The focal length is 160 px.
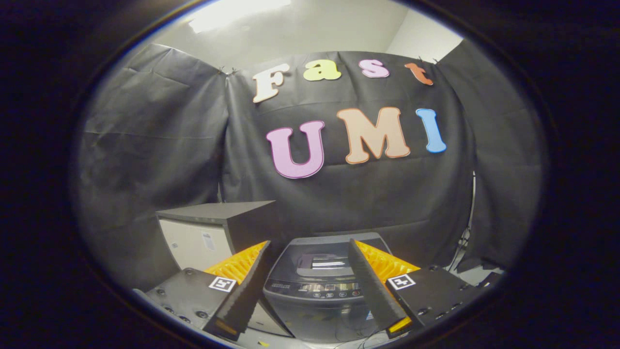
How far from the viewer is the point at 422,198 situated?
655 millimetres

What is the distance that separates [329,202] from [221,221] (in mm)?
521

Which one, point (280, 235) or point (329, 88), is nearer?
point (280, 235)

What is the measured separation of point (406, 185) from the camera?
0.671m

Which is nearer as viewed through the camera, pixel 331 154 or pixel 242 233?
pixel 242 233

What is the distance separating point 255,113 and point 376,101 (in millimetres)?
665

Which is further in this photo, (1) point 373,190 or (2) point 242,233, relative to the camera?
(1) point 373,190

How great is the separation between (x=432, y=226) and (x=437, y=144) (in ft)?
1.661

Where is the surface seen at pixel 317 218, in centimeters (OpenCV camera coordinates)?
(2.3, 20.4, 73.7)

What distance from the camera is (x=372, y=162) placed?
0.695m

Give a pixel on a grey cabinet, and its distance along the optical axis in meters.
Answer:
(213, 232), 0.287 meters

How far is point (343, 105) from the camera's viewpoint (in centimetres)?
70.7

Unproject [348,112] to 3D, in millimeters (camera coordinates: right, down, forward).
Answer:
(171, -387, 699)

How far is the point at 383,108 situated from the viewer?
677 mm

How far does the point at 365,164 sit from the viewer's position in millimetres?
700

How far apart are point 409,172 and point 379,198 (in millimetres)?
214

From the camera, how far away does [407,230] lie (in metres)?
0.665

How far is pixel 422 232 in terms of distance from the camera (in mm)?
651
